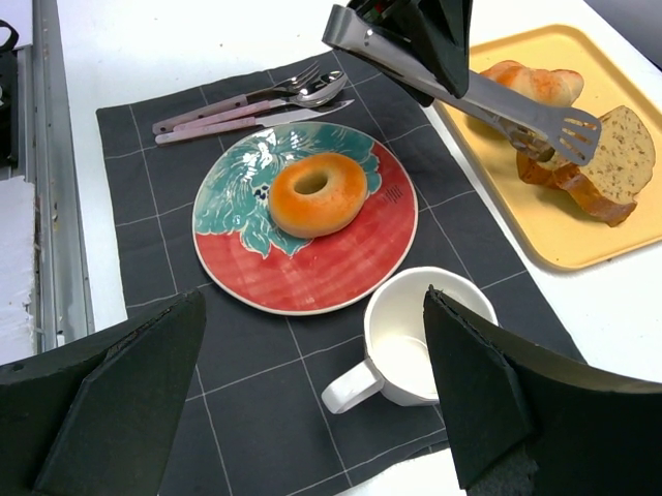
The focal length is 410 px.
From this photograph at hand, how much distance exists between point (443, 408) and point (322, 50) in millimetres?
515

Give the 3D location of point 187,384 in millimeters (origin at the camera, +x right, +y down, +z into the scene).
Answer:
(-47, 43, 131)

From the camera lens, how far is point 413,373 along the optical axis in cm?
27.1

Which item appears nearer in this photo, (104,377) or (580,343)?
(104,377)

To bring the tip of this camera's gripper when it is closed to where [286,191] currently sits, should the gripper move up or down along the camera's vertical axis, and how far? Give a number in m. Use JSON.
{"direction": "up", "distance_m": 0.075}

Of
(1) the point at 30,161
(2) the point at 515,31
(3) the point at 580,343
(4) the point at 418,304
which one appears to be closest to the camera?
(4) the point at 418,304

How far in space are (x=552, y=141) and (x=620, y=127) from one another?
11.7cm

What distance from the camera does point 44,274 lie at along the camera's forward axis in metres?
0.404

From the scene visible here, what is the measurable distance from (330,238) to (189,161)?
19.0cm

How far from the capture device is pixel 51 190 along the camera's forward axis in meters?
0.450

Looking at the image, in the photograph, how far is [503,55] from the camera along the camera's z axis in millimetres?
509

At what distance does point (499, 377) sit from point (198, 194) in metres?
0.369

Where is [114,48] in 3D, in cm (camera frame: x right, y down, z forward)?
(-29.9, -28.5, 55.2)

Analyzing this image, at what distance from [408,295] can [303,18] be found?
0.467 meters

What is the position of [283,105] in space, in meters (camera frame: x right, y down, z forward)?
(-0.056, -0.176, 0.480)

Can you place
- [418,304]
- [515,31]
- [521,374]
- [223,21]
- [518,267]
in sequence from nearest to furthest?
[521,374] → [418,304] → [518,267] → [515,31] → [223,21]

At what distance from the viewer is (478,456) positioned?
0.318 feet

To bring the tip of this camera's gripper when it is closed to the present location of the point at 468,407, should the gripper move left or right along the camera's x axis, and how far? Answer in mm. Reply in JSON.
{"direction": "right", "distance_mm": 42}

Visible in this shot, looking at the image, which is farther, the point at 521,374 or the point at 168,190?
the point at 168,190

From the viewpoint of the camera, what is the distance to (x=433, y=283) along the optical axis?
10.64 inches

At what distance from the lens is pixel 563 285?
1.230ft

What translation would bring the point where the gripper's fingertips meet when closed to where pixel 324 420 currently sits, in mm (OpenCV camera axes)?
(1, 118, 179)

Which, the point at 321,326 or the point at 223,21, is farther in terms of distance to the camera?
the point at 223,21

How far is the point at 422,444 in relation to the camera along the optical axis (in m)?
0.315

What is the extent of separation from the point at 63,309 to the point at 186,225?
0.463ft

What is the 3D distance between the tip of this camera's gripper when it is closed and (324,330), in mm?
218

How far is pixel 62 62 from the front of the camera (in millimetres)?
546
